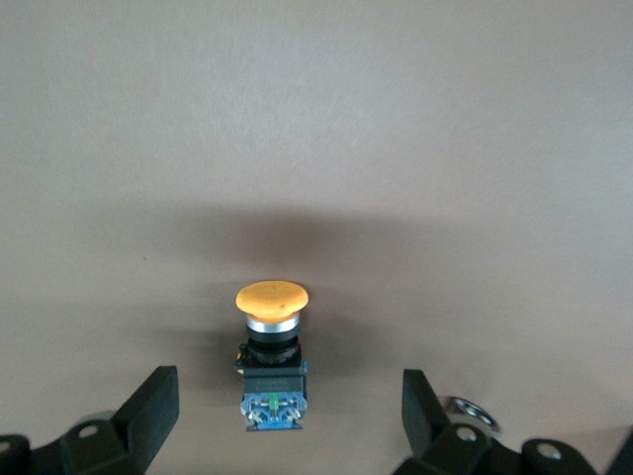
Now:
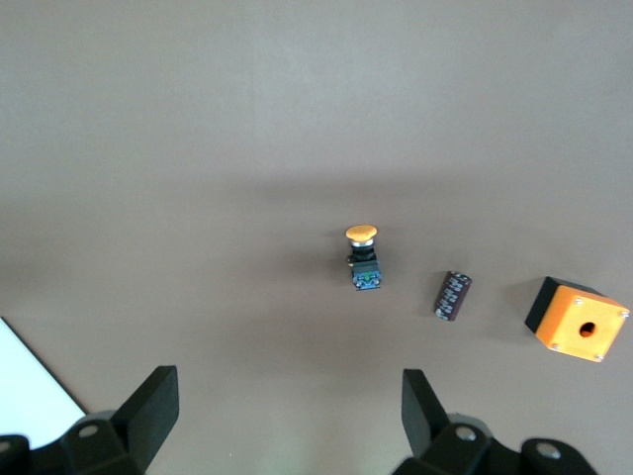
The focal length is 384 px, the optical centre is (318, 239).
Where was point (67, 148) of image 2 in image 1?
out of view
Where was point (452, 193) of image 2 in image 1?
[478, 238]
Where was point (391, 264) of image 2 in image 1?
[332, 372]
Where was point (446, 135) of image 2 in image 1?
[484, 110]
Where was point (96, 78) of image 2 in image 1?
out of view
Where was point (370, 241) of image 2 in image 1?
[290, 323]
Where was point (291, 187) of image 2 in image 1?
[126, 173]
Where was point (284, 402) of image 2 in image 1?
out of view
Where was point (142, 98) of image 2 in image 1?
out of view
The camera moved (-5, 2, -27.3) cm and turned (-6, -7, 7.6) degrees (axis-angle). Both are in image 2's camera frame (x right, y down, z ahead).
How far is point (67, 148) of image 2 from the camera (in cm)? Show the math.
In image 1: out of view, so can't triangulate
Depth ≈ 48.4 cm
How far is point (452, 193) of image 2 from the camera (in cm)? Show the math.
In image 1: (478, 238)
Lens distortion: small
With the camera's turn undone = (478, 238) rotated by (6, 7, -7.6) degrees = (534, 170)
Parallax in x = 534 - 452 = 82 px
Pixels from centre = 534 - 318 = 216 px
Depth = (focal length × move right - pixels from centre × move ahead) / parallax = (384 × (-5) - 216 × (-27.3)) / 82 = (-1920 - (-5896.8)) / 82 = 3976.8 / 82 = 48.5 cm
